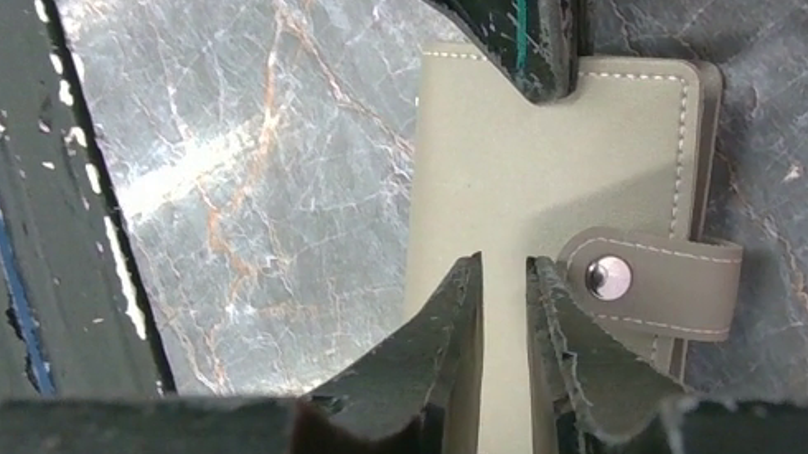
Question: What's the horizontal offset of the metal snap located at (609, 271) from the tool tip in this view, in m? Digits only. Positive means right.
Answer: 0.023

